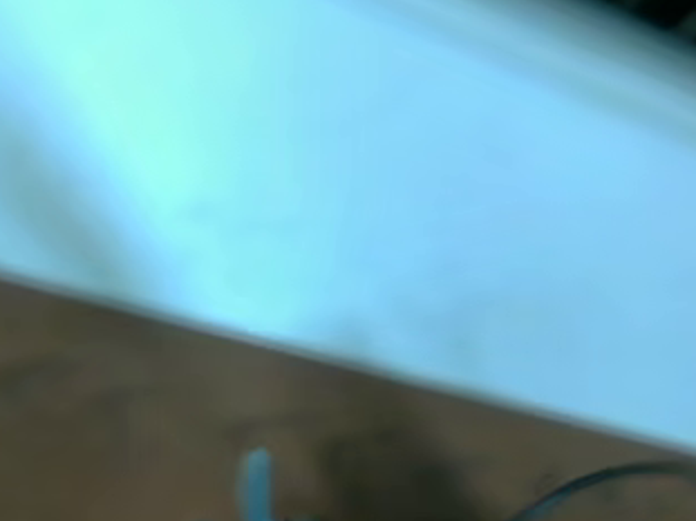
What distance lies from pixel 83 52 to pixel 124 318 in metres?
0.26

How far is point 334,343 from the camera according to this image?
0.71 metres

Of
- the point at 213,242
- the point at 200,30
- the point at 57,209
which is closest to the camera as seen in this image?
the point at 200,30

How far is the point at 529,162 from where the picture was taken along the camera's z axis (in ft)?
1.76

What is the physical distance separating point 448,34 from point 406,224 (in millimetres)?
169

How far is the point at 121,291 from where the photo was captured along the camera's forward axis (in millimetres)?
634

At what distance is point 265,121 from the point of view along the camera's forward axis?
49.7cm

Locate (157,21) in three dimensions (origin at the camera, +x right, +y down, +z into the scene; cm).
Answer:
(-11.5, -14.4, 43.4)

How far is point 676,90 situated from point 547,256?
165 millimetres

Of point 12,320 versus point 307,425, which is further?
point 307,425

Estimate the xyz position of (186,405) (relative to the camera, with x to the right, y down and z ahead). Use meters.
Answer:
(-0.141, 0.126, 0.615)

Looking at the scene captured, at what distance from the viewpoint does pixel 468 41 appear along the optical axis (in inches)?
17.99

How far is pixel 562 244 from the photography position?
23.93 inches

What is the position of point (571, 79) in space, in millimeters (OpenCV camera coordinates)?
(137, -113, 484)

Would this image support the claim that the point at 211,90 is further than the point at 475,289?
No

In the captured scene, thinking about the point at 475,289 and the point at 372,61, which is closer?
the point at 372,61

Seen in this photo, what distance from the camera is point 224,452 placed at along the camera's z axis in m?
0.61

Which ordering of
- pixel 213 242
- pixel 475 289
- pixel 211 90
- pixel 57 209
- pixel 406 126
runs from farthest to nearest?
pixel 475 289
pixel 213 242
pixel 57 209
pixel 406 126
pixel 211 90

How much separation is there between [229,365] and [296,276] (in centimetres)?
11.0

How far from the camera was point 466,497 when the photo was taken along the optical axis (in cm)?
70.3

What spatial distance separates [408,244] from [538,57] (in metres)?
0.18

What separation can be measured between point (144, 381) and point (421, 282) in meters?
0.25

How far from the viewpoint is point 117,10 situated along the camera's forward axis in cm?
42.5
